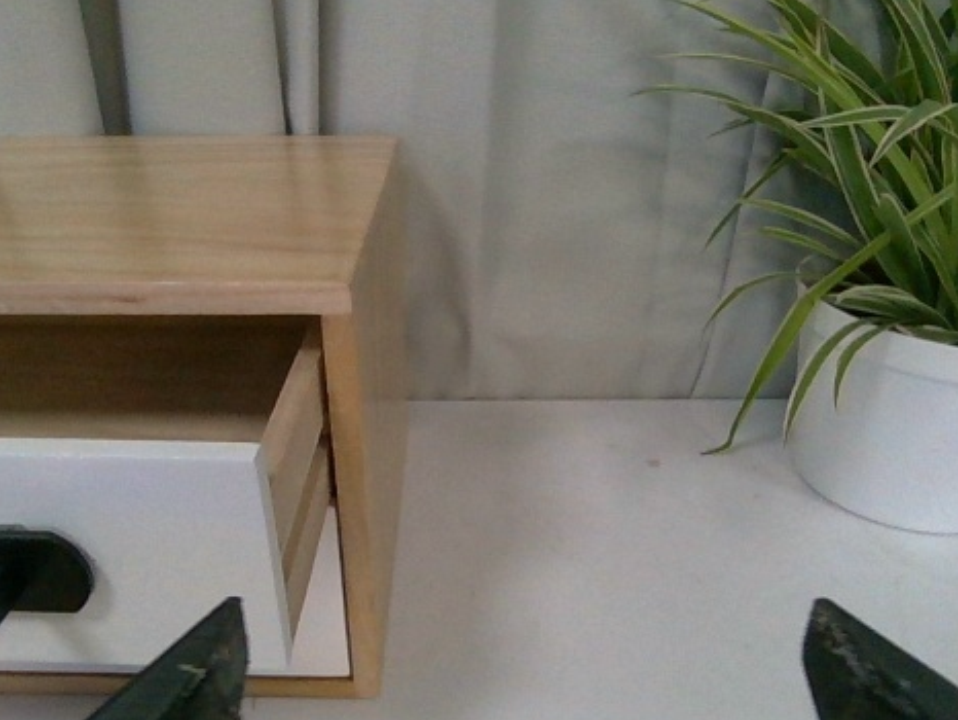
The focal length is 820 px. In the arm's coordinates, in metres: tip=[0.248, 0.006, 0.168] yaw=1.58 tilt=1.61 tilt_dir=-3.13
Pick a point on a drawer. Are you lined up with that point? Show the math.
Drawer: pixel (54, 509)
Spot straight below the gripper: below the picture
Gap right in the picture ≈ -0.115 m
Gap up in the picture ≈ 0.107 m
Picture right, in the arm's axes = (cos(yaw), sin(yaw)) = (cos(1.58), sin(1.58)) = (-0.009, 1.000)
Picture up, in the arm's axes = (-sin(yaw), cos(yaw)) = (-1.000, -0.009)
Move = gap right × picture right + gap up × picture up = -0.115 × (-0.009, 1.000) + 0.107 × (-1.000, -0.009) = (-0.106, -0.116) m
Target = tip + move = (0.248, 0.006) + (-0.106, -0.116) = (0.142, -0.110) m
Distance to move = √((-0.106)² + (-0.116)²) = 0.157 m
Lined up (within 0.02 m)? 0.157 ≥ 0.02, so no
